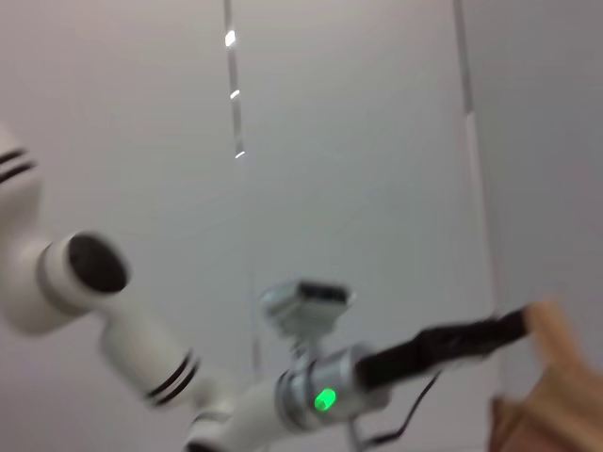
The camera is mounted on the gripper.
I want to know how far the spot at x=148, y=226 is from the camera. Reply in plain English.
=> 88.7 cm or so.
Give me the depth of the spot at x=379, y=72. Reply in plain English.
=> Maybe 98.4 cm.
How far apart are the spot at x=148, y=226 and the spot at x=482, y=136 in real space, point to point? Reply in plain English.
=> Roughly 57.4 cm in a straight line.
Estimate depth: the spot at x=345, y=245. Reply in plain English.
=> It's 95.7 cm away.
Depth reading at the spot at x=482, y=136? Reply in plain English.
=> 97.7 cm.
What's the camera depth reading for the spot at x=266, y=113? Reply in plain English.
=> Its depth is about 94.3 cm.
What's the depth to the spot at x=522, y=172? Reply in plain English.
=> 88.4 cm or so.
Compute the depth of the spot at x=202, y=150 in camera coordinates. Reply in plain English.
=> That's 91.6 cm.
